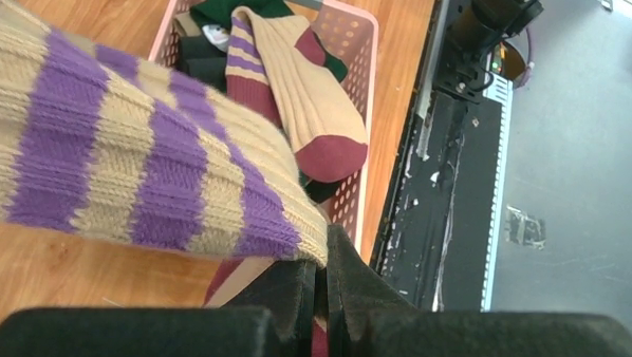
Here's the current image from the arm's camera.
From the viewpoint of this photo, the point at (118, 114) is 4 inches away.
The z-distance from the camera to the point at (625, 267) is 22 inches.
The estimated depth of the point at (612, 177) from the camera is 25 inches.
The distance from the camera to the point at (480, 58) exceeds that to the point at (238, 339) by 23 inches.
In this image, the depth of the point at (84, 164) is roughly 4 inches.
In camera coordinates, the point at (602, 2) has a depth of 31 inches.
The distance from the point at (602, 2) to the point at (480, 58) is 15 inches.
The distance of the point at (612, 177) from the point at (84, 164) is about 28 inches.
